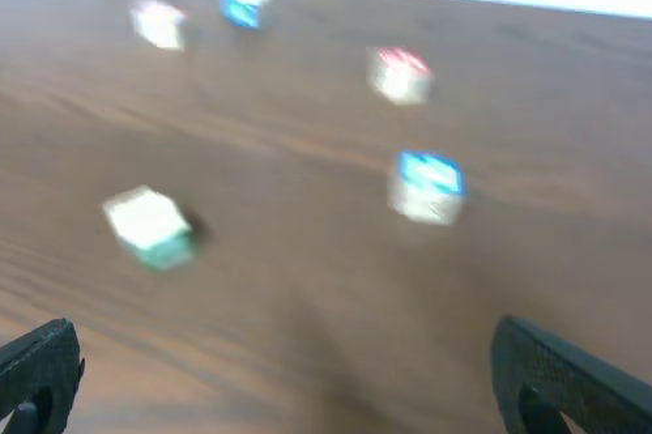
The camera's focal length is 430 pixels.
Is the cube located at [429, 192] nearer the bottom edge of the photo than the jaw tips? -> no
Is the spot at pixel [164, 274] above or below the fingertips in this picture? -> above
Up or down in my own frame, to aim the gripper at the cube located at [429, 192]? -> down
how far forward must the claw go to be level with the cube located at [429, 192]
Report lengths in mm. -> 175
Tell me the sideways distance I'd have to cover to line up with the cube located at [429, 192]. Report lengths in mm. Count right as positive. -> +95
